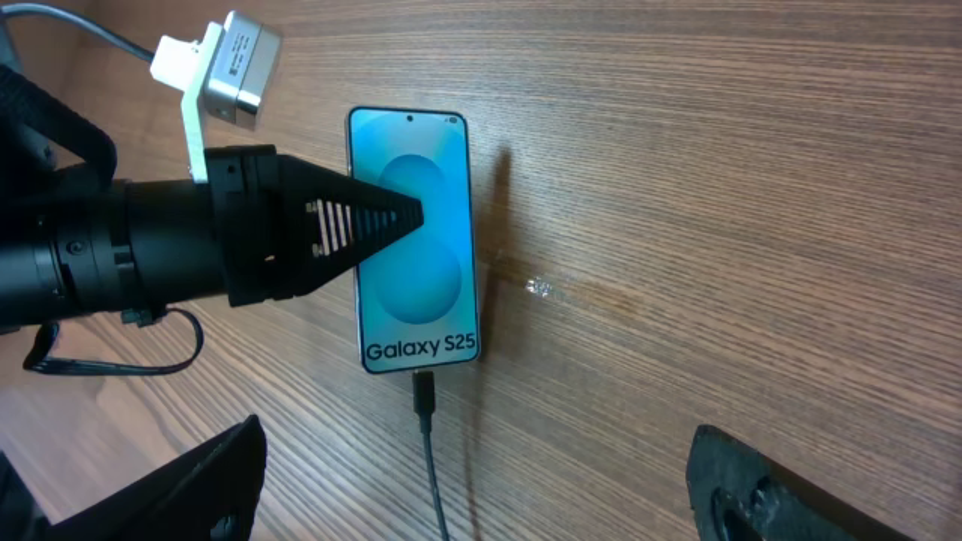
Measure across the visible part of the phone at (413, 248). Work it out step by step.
Physical span ≈ 13.9 cm
Edge pixels: (405, 110), (420, 367)
Span in the image = √((420 - 405)² + (367 - 110)²) = 257 px
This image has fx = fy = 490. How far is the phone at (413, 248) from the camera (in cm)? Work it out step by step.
Depth = focal length · physical span / span in the image = 490 · 13.9 / 257 = 26.5 cm
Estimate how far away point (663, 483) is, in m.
0.233
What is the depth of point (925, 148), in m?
0.203
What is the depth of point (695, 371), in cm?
23.3
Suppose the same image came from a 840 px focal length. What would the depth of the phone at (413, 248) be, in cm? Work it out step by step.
Depth = focal length · physical span / span in the image = 840 · 13.9 / 257 = 45.4 cm
